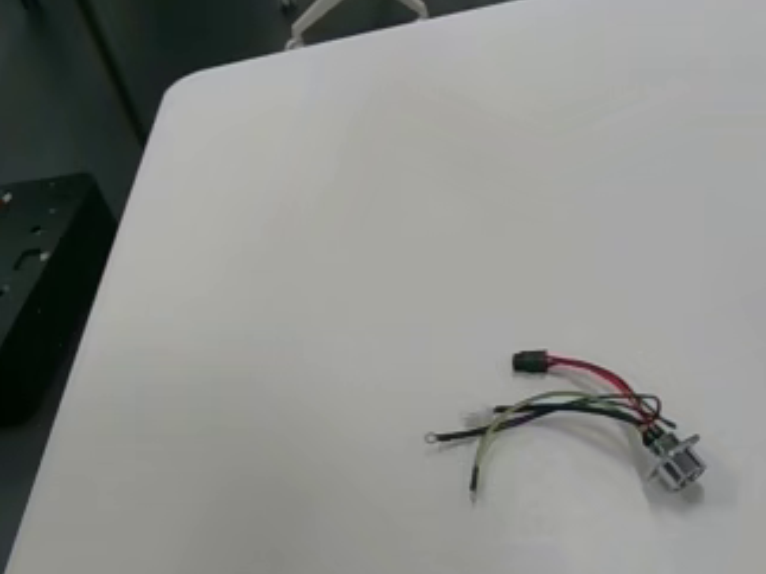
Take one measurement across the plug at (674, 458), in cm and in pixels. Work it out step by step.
Real size ≈ 2.9 cm
Opposite edges: (653, 458), (700, 458)
Size in the image = 700 - 653 = 47 px
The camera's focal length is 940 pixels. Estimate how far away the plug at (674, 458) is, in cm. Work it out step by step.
Depth = focal length × real size / size in the image = 940 × 2.9 / 47 = 58.0 cm
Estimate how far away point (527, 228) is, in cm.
81.6
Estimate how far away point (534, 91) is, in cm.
97.8
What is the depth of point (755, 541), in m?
0.550
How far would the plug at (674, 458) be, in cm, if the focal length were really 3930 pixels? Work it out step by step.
Depth = focal length × real size / size in the image = 3930 × 2.9 / 47 = 242.5 cm
